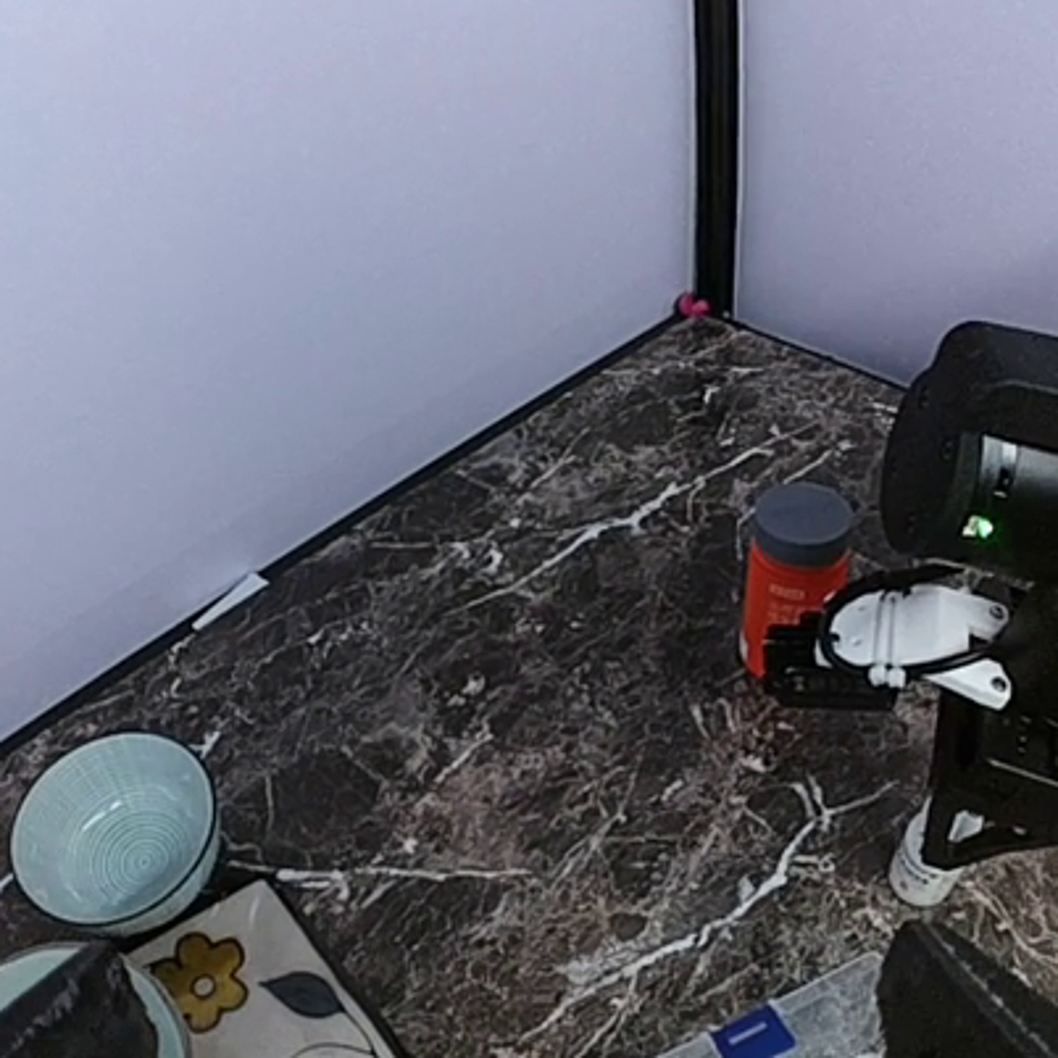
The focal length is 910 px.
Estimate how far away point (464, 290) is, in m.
0.67
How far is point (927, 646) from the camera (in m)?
0.29
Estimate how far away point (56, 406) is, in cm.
47.5
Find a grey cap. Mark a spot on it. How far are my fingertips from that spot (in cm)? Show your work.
Where the fingertips would meet: pixel (521, 998), depth ≈ 9.2 cm
Grey cap: pixel (804, 522), depth ≈ 43.3 cm
Ahead = object depth - fingertip depth = 43.3 - 9.2 = 34.1 cm
Right of the fingertips ≈ 14.9 cm
Down from the fingertips ≈ -5.3 cm
Distance = √(ahead² + right² + down²) = √(34.1² + 14.9² + (-5.3)²) = 37.6 cm
